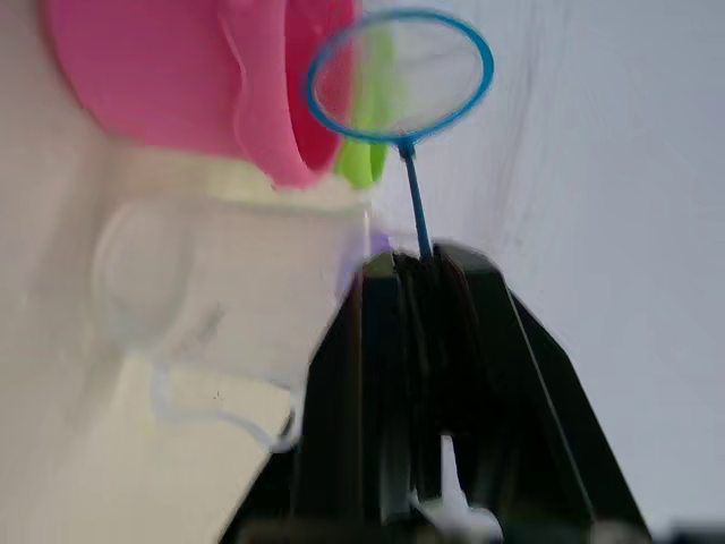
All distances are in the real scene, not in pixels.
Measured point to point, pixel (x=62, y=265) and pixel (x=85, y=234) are 16 mm apart.
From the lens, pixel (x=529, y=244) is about 615 mm away.
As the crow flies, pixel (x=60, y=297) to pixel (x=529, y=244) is 565 mm.
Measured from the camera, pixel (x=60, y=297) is 175 mm away.
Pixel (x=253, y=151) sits 157 mm from the camera.
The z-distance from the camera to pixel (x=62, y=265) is 173 mm.
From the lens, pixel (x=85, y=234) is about 180 mm away.
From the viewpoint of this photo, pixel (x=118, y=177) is 190 mm away.
